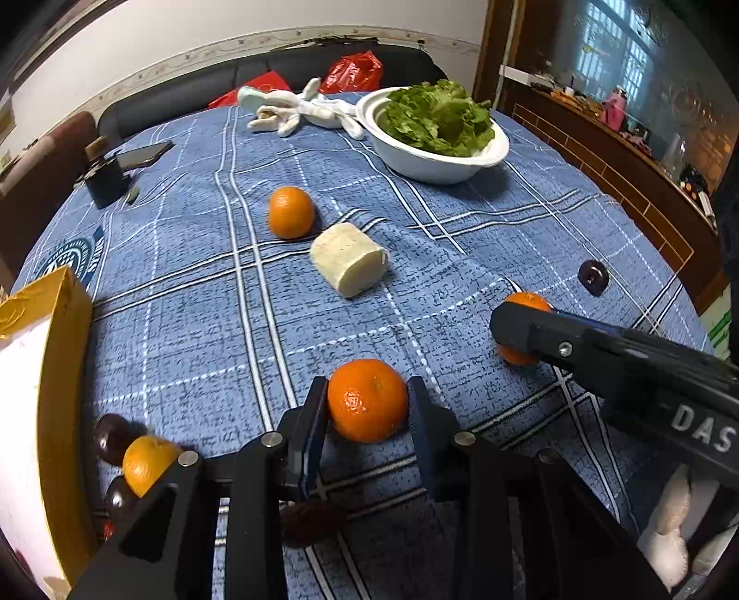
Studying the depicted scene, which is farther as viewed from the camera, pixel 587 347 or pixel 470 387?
pixel 470 387

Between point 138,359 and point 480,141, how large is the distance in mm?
335

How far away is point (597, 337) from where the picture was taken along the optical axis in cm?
6.5

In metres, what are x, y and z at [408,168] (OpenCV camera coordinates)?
(0.034, -0.123, 0.222)

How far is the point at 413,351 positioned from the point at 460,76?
1.740 meters

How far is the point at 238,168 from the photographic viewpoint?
0.251m

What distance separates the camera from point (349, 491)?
105 mm

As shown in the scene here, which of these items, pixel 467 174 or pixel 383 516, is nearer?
pixel 383 516

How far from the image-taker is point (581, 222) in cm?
23.4

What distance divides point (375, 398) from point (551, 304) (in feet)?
0.480

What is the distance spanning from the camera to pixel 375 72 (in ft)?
2.163

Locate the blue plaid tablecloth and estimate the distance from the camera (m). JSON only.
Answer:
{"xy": [195, 331], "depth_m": 0.143}

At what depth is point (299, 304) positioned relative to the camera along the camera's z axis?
159 mm

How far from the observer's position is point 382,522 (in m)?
0.097

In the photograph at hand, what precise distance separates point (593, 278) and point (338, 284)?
0.198 meters

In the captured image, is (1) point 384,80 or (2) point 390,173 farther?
(1) point 384,80

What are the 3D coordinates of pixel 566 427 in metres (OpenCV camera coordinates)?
(0.111, 0.065, 0.121)

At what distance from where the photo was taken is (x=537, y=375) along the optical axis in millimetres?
138

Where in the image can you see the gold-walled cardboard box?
(64, 368)
